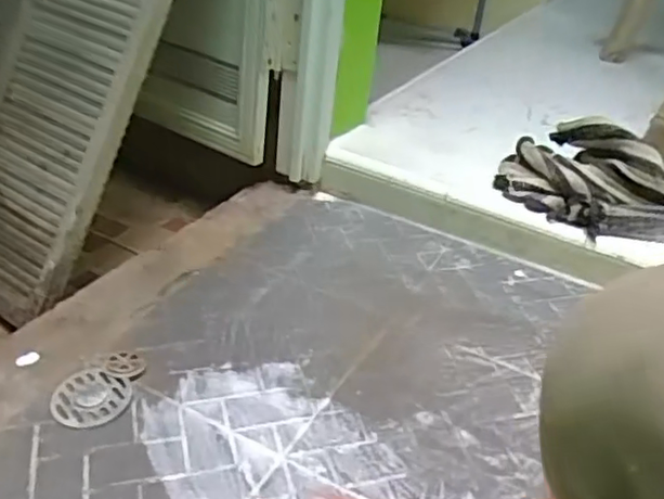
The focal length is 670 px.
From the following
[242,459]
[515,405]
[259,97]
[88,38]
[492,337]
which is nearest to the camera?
[242,459]

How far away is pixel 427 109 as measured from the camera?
1.221 metres

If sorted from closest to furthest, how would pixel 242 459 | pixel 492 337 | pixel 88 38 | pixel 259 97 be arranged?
pixel 242 459
pixel 492 337
pixel 88 38
pixel 259 97

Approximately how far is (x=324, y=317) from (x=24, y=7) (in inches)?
22.64

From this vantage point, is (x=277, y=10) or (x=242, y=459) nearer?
(x=242, y=459)

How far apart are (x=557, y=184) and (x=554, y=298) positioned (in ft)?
0.608

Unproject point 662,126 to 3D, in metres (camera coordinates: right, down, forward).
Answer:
(0.441, -0.164, 0.892)

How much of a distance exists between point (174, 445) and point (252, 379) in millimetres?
113

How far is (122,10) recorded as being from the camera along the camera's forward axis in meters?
0.856

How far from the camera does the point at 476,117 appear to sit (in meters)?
1.228

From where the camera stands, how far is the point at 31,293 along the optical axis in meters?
0.842

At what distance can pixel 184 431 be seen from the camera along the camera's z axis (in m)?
0.645

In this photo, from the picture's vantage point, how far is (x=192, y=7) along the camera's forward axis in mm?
1004

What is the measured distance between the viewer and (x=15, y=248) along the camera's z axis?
2.946 ft

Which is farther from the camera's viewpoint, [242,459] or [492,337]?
[492,337]

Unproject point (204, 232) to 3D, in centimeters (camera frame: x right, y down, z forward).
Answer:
(-17.9, -2.4, 93.8)

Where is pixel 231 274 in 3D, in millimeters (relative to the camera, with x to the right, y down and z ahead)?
(-128, 32, 853)

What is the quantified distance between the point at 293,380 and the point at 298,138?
17.16 inches

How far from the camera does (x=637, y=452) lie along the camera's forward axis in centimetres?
19.9

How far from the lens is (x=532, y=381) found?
0.747m

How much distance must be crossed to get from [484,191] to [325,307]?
1.043 feet

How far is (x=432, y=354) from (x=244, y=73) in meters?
0.475

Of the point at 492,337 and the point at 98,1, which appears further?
the point at 98,1
